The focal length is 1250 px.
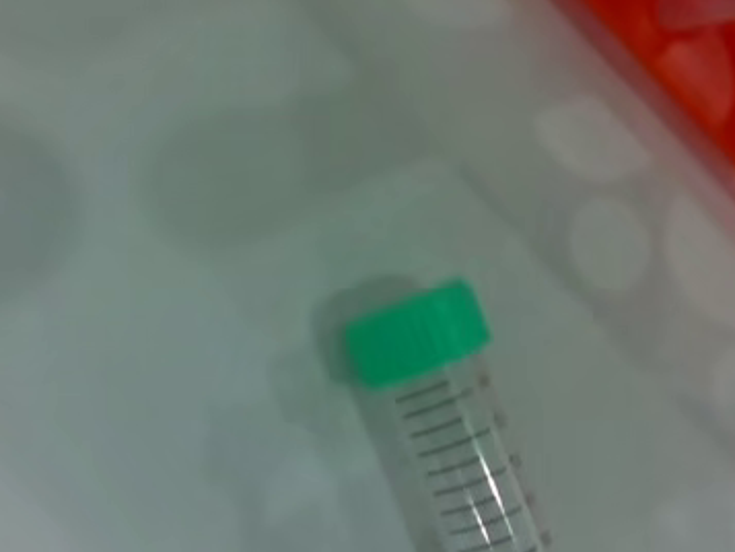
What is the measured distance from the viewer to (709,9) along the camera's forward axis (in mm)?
210

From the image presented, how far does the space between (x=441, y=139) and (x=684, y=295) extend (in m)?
0.05

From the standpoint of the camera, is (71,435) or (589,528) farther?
(589,528)

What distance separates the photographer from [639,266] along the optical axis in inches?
8.70

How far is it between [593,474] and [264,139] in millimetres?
78

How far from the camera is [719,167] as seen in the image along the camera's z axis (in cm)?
23.1

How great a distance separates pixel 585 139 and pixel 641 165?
0.039 feet

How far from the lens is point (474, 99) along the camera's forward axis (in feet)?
0.70

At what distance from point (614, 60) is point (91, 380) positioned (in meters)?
0.11

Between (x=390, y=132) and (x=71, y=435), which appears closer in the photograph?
(x=71, y=435)

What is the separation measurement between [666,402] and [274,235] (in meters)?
0.07

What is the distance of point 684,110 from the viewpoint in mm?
228

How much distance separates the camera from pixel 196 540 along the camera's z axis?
0.603 feet

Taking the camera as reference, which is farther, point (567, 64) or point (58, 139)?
point (567, 64)

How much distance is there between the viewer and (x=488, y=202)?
0.694 feet

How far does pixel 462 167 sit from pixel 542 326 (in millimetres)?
30

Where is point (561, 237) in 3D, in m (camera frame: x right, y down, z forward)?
(0.033, -0.007, 0.216)

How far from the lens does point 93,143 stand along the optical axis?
187 mm

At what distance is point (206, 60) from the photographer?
0.20 m

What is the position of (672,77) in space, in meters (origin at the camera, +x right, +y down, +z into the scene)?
(0.053, -0.035, 0.222)

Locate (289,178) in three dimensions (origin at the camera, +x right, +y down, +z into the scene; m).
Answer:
(-0.012, -0.016, 0.198)
